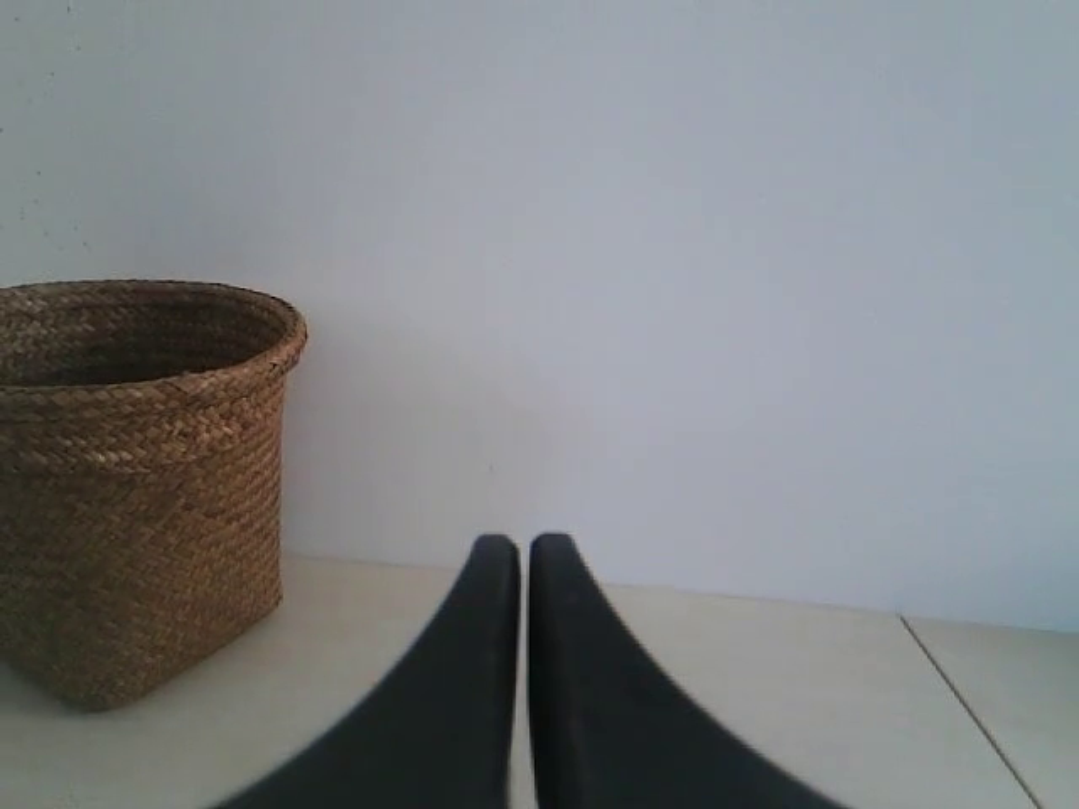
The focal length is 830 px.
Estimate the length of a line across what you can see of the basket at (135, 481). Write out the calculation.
Actual size: about 30.9 cm
Edge pixels: (154, 282), (154, 686)
Apparent size = 686 - 282 = 404 px
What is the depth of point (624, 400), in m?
0.686
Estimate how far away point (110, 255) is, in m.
0.659
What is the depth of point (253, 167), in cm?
62.8
